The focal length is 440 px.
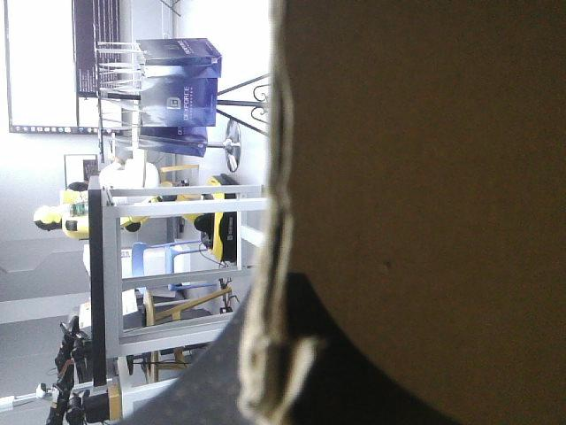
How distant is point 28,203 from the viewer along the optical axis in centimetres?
427.7

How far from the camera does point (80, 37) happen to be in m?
4.177

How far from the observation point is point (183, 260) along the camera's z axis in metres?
3.926

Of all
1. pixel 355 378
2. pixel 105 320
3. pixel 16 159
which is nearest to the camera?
pixel 355 378

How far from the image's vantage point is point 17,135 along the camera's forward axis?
4.260 m

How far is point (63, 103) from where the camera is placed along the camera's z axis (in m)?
4.440

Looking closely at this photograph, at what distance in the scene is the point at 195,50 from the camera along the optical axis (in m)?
2.114

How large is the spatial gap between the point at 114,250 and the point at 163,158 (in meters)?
2.333

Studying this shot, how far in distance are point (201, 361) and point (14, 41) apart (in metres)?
5.093

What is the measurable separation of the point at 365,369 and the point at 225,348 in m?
0.025

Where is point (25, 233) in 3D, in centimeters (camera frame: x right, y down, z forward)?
(-244.6, 41.0, 425.3)

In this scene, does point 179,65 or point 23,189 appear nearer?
point 179,65

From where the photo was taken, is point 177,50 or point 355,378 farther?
point 177,50

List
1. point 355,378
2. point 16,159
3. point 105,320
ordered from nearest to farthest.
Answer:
point 355,378 → point 105,320 → point 16,159

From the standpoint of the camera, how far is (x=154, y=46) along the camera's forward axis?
2.115 metres

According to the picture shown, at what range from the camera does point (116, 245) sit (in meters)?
1.766

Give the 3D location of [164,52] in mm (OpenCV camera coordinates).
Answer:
(-544, -652, 2075)

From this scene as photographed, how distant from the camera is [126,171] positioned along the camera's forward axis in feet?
11.668

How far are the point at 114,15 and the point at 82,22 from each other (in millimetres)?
301

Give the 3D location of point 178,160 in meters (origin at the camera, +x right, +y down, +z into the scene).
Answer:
(-0.937, -0.278, 4.052)

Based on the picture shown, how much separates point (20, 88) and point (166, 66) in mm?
3002

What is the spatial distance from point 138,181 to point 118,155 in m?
0.271

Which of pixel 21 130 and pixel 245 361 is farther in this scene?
pixel 21 130
